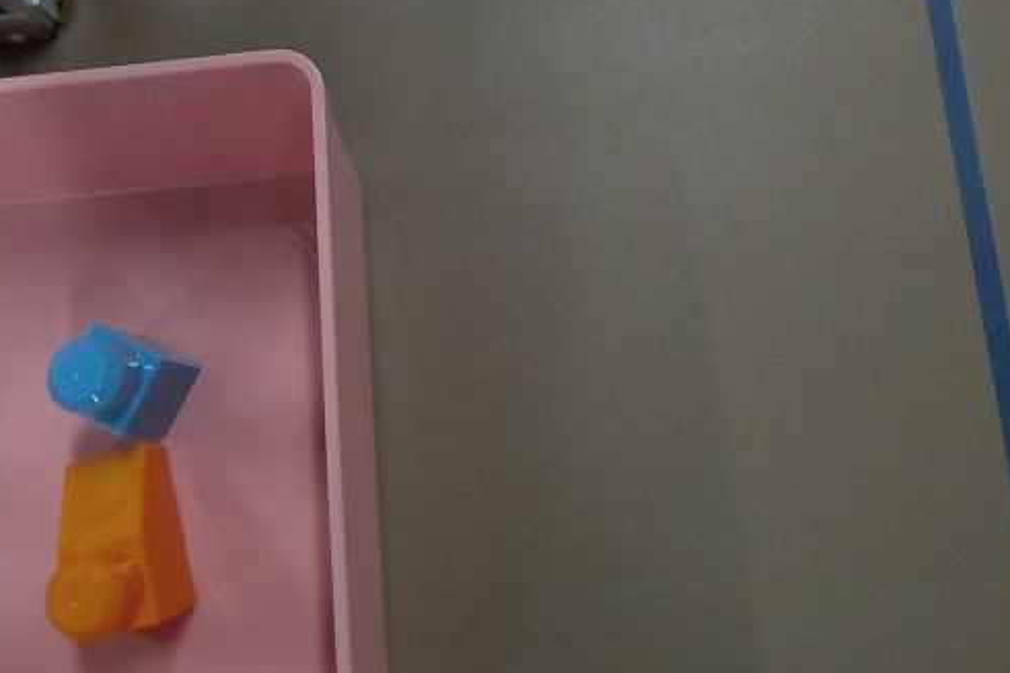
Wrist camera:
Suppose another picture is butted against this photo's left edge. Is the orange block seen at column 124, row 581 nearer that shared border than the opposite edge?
Yes.

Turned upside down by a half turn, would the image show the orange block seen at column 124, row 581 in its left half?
No.

